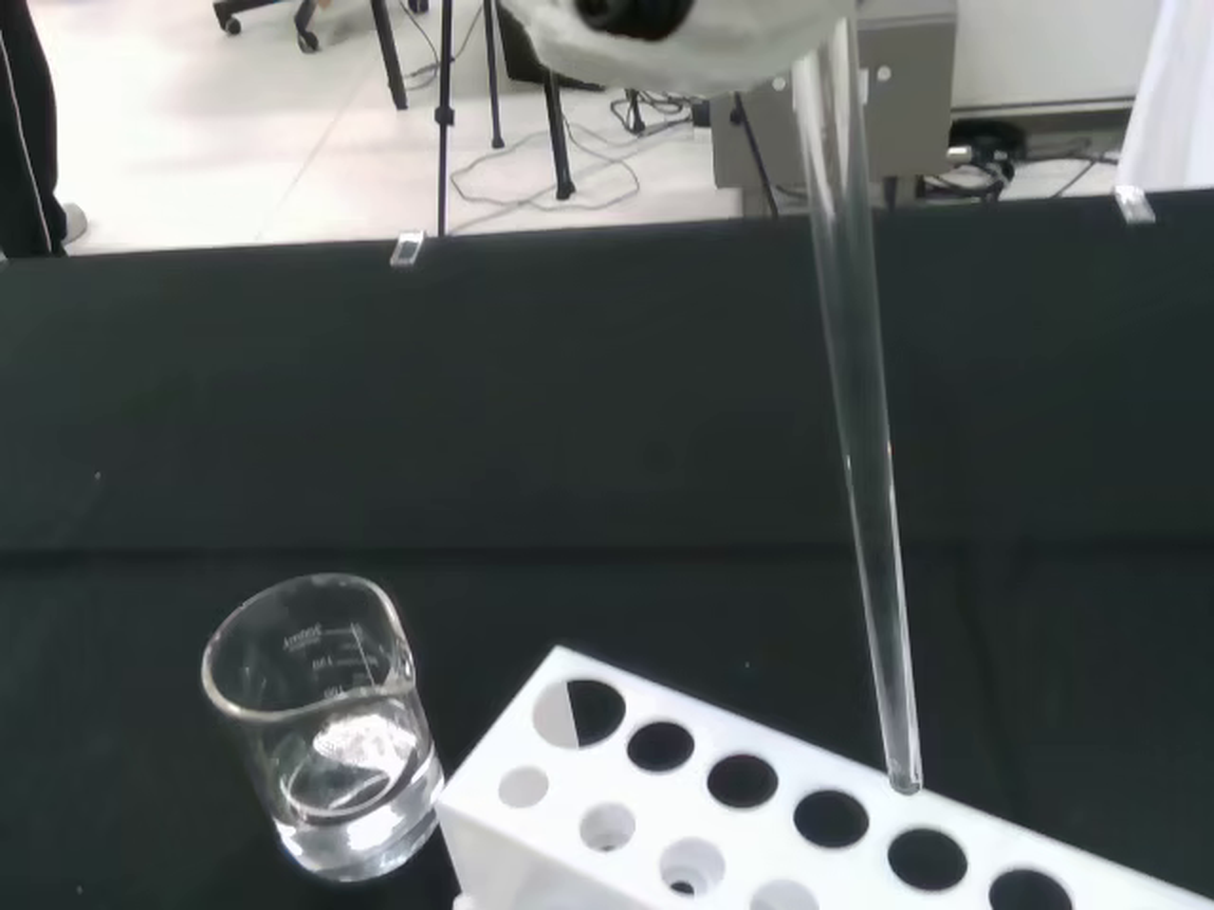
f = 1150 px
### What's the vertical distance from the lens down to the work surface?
388 mm

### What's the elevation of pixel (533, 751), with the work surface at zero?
89 mm

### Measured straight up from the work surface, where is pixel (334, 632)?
72 mm

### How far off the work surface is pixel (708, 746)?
89 mm

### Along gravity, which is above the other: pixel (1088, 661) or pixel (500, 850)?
Pixel (500, 850)

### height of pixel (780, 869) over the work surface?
89 mm

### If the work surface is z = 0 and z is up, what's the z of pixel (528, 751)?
89 mm

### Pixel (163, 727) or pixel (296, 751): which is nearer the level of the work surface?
Pixel (163, 727)

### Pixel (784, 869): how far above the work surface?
90 mm

